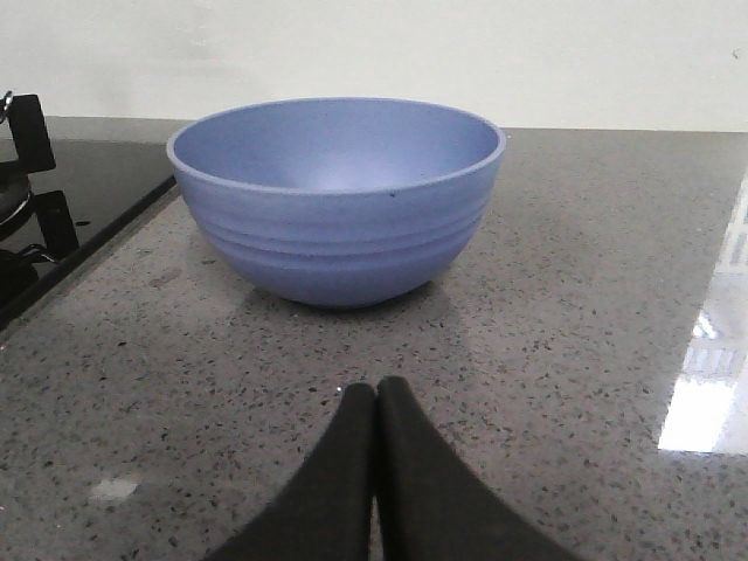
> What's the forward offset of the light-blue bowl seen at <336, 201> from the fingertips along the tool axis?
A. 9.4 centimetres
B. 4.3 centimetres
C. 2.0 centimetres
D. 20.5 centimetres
A
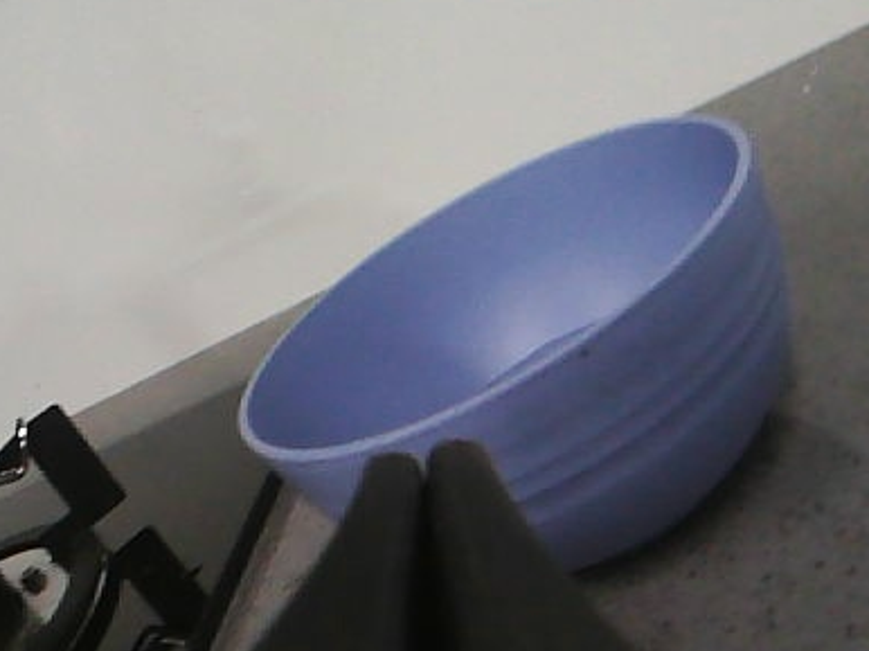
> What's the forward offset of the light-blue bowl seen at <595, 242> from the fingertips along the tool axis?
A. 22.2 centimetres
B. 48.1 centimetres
A
